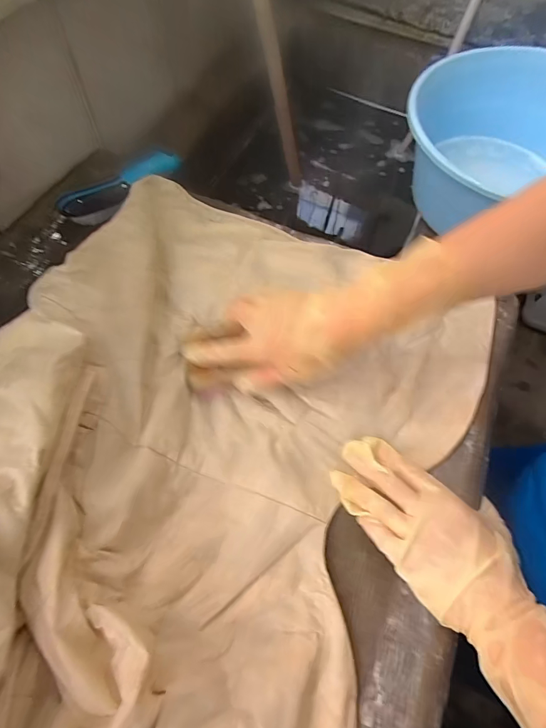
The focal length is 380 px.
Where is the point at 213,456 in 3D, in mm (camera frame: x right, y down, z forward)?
(-57, 89, 367)

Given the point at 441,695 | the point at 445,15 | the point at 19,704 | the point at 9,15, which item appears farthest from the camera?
the point at 445,15

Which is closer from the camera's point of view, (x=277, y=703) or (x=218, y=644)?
(x=277, y=703)

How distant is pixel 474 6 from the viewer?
2.360ft

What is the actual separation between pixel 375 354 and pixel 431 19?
0.813m

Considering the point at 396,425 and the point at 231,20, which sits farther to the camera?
the point at 231,20

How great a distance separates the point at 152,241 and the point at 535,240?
1.256ft

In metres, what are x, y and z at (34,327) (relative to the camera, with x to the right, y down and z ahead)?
(-0.212, -0.033, 0.340)

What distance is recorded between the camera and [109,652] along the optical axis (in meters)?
0.264

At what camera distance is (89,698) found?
0.241 meters

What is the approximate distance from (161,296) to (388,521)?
321 millimetres

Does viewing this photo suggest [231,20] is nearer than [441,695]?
No

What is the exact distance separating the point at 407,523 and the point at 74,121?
0.617 metres

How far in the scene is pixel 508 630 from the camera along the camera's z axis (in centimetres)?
26.4

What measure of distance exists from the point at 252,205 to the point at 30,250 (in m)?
0.450

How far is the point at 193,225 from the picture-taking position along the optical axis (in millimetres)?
494

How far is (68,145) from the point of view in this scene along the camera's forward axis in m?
0.509

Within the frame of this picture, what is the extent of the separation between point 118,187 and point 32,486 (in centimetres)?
38.9

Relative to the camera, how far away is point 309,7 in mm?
790

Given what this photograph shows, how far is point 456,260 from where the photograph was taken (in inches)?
11.71

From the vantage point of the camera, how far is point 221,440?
374mm

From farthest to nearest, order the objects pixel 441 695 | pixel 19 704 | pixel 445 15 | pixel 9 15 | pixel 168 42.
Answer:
pixel 445 15, pixel 168 42, pixel 9 15, pixel 441 695, pixel 19 704

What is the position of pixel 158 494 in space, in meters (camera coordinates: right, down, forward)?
(-0.103, 0.117, 0.343)
